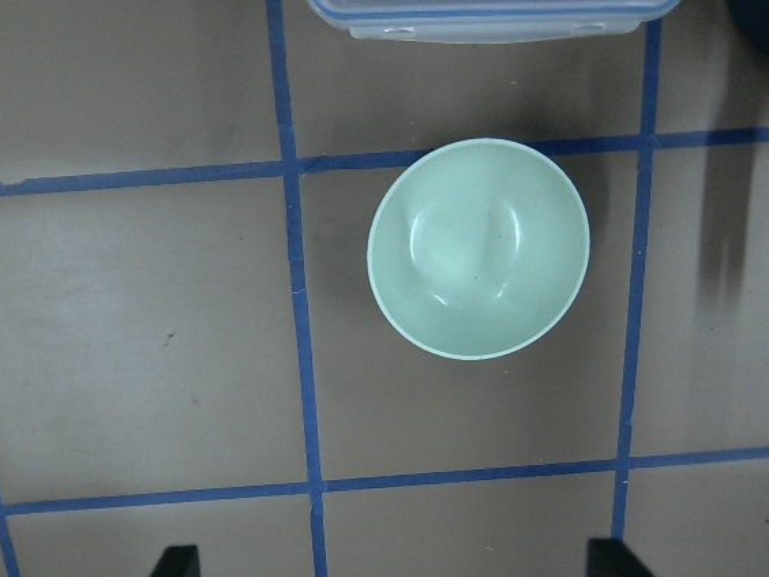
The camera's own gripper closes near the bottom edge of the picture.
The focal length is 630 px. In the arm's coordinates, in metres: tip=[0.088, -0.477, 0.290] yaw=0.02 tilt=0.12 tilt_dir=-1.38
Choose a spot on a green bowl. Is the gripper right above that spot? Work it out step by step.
Green bowl: pixel (477, 251)
Where the gripper would land: (351, 315)
Error right in the picture ≈ 0.088 m
Error up in the picture ≈ 0.043 m
Picture right, in the arm's axes = (cos(yaw), sin(yaw)) = (cos(0.02), sin(0.02)) = (1.000, 0.020)
Picture up, in the arm's axes = (-sin(yaw), cos(yaw)) = (-0.020, 1.000)
Move = error right × picture right + error up × picture up = 0.088 × (1.000, 0.020) + 0.043 × (-0.020, 1.000) = (0.087, 0.045) m
New position = tip + move = (0.088, -0.477) + (0.087, 0.045) = (0.175, -0.432) m
Length of the move = √(0.087² + 0.045²) = 0.098 m
Lined up (within 0.02 m)? 0.098 ≥ 0.02, so no
